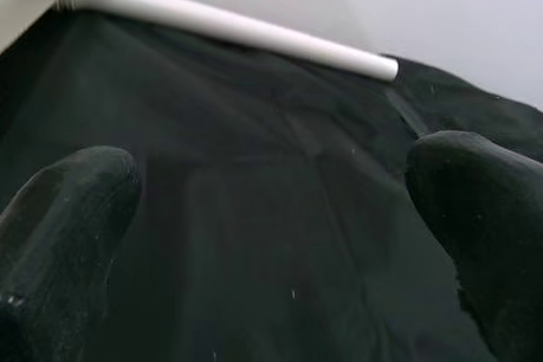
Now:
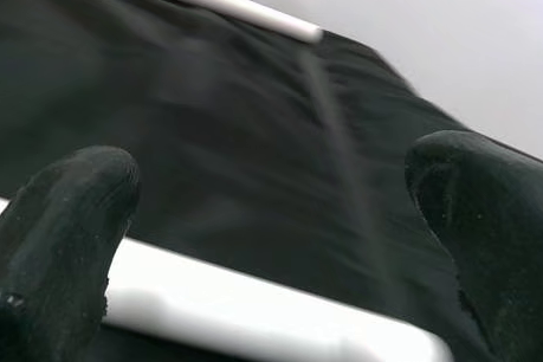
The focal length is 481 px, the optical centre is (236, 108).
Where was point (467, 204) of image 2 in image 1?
on the gripper
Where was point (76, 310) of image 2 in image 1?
on the gripper
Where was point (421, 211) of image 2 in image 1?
on the gripper
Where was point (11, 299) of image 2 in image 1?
on the gripper
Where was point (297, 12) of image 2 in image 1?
[360, 39]
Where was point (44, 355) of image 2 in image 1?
on the gripper
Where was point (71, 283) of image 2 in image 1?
on the gripper
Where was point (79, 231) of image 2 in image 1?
on the gripper
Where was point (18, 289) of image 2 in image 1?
on the gripper
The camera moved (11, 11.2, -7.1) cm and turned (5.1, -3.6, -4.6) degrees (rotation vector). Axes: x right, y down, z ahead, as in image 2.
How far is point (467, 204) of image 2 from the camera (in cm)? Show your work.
In image 1: it moves with the camera, so can't triangulate
Depth by eye ≈ 8.0 cm
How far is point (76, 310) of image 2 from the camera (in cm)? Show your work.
In image 1: it moves with the camera, so can't triangulate
Depth by eye ≈ 6.9 cm
